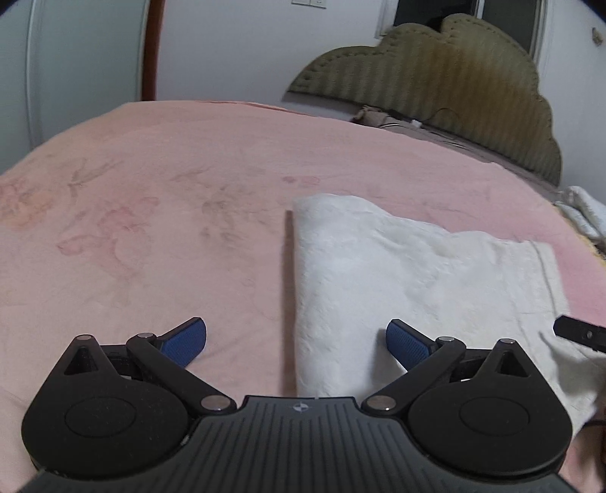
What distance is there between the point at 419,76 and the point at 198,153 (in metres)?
1.312

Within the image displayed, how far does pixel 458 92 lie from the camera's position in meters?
1.133

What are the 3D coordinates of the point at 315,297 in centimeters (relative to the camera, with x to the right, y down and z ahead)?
(0.9, 2.3, 14.9)

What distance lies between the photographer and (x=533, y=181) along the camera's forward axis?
118.4cm

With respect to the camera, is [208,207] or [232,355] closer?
[232,355]

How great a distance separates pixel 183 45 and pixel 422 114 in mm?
1276

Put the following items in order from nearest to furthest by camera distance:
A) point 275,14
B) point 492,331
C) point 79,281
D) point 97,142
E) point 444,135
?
point 79,281 → point 492,331 → point 97,142 → point 275,14 → point 444,135

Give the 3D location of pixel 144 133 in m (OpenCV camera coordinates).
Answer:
(-0.235, -0.182, 0.350)

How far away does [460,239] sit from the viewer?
20.3 centimetres

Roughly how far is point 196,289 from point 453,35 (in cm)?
161.9

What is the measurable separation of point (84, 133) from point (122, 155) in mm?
153

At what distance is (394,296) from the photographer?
0.163 meters

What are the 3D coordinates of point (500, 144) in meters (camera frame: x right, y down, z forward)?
(1.230, -0.669, 1.299)

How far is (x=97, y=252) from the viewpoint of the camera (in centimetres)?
16.2

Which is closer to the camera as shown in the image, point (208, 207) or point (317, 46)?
point (208, 207)

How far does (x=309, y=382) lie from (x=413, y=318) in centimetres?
7.6

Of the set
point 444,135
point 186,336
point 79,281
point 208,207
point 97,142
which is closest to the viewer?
point 186,336

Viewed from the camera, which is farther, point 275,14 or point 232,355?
point 275,14

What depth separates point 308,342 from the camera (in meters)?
0.133

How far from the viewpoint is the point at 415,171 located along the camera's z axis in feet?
1.413

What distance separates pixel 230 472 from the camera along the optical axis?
0.121 ft

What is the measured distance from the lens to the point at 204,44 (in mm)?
1047

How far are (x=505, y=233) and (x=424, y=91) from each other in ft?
3.940
